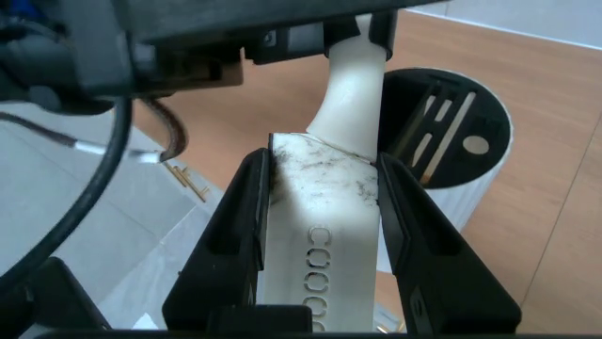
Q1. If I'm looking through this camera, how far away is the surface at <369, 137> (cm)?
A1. 13.0

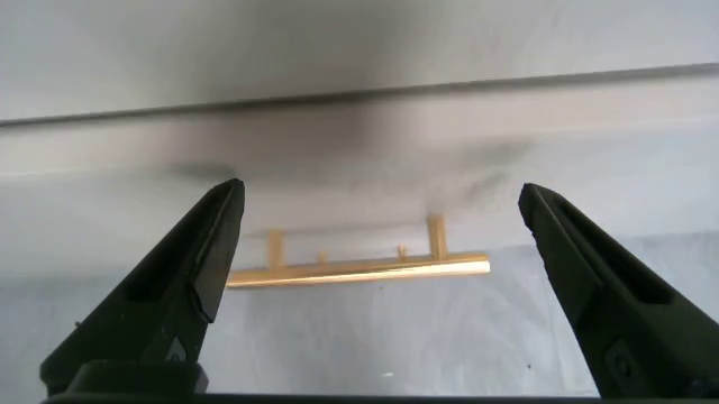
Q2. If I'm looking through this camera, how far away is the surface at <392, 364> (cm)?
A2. 60.9

